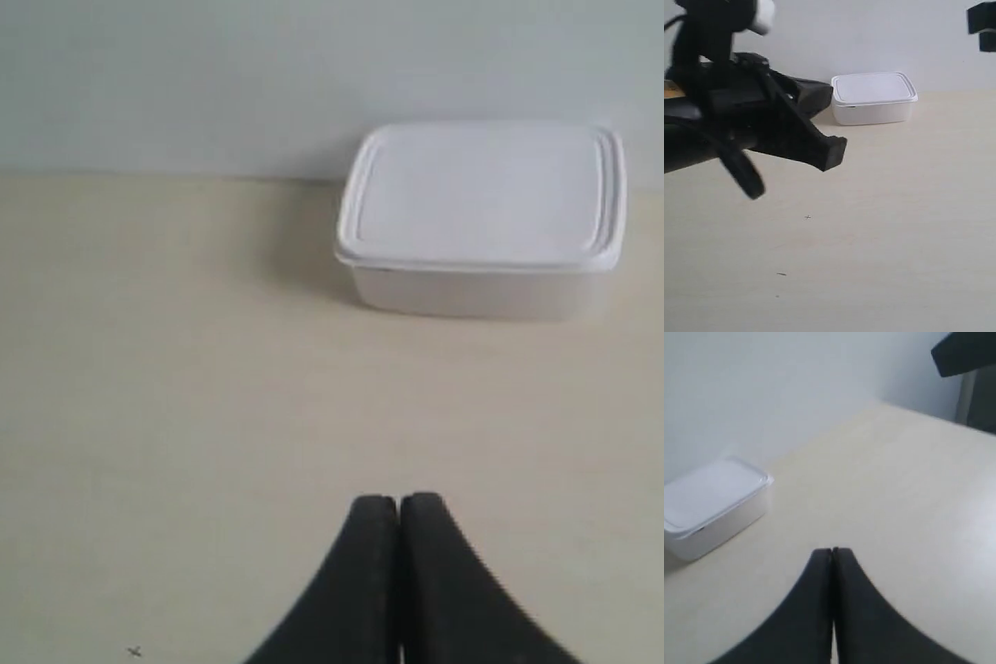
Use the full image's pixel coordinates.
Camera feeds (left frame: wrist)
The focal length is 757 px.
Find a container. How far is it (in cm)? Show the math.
Location: (484, 209)
Opposite edges: (340, 213), (625, 224)
Apparent span = √((625 - 340)² + (224 - 213)²) = 285 px
Actual span ≈ 18.9 cm
Depth = focal length · actual span / apparent span = 757 · 18.9 / 285 = 50.2 cm
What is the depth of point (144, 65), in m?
0.572
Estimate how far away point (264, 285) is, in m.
0.591
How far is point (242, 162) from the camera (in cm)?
64.3
